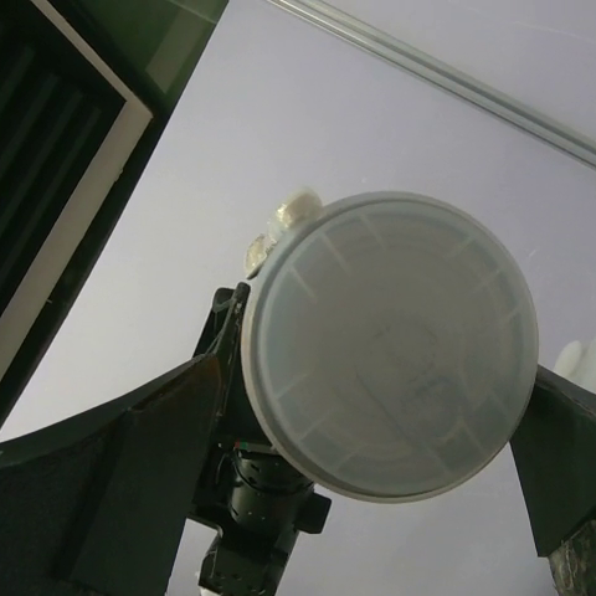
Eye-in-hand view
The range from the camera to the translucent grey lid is 10.1 centimeters.
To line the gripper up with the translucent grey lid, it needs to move 0.7 centimeters right.
